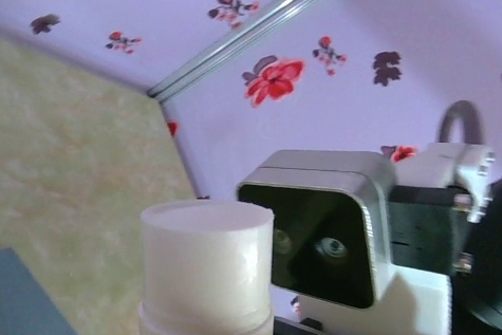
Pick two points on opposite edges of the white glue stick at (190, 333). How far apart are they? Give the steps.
Real span ≈ 2.2 cm
Edges: (140, 333), (272, 333)
Span in pixels = 272 − 140 = 132 px
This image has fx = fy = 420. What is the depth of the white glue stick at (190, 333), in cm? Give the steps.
Distance from the camera = focal length × real span ÷ span in pixels = 420 × 2.2 ÷ 132 = 7.0 cm
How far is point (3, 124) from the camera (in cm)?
46.3
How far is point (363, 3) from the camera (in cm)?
69.5
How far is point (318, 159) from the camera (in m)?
0.12
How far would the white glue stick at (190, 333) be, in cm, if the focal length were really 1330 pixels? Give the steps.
Distance from the camera = focal length × real span ÷ span in pixels = 1330 × 2.2 ÷ 132 = 22.2 cm
